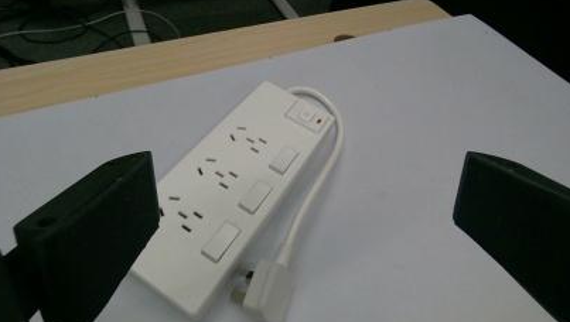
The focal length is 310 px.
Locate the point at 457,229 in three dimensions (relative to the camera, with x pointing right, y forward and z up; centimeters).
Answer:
(15.7, 27.8, -6.3)

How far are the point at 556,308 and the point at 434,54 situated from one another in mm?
441

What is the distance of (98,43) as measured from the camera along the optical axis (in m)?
1.38

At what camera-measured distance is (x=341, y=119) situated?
331mm

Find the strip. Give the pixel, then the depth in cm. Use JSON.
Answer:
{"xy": [234, 195], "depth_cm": 24.2}

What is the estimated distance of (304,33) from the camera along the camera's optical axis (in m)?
0.45

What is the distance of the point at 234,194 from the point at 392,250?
141mm

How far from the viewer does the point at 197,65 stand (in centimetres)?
38.2

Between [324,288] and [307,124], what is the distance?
14.5cm

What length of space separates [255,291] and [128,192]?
0.472ft

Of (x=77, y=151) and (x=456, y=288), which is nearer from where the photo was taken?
(x=456, y=288)

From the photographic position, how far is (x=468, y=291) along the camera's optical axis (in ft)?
0.81

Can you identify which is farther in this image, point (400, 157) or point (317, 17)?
point (317, 17)

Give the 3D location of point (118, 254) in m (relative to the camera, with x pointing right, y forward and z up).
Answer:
(-0.040, 0.073, -0.022)

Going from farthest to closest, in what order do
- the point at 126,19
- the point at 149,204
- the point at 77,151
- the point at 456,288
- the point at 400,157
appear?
the point at 126,19 → the point at 400,157 → the point at 77,151 → the point at 456,288 → the point at 149,204

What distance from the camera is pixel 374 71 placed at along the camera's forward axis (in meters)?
0.39

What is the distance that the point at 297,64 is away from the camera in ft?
1.25

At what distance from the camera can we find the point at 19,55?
127.0 cm
